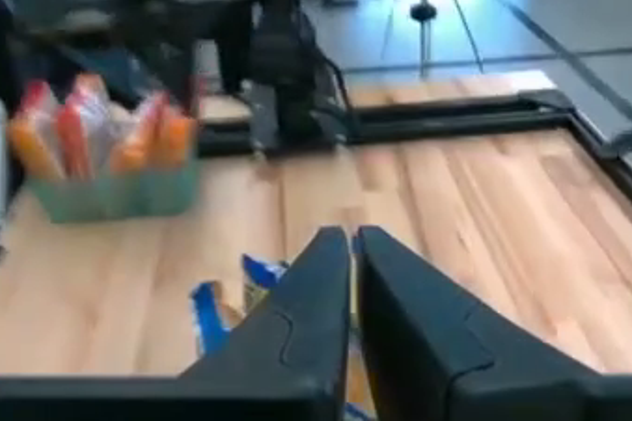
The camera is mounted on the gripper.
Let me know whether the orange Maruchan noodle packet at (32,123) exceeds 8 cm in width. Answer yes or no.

no

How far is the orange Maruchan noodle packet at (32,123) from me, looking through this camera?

It's roughly 65.0 cm from the lens.

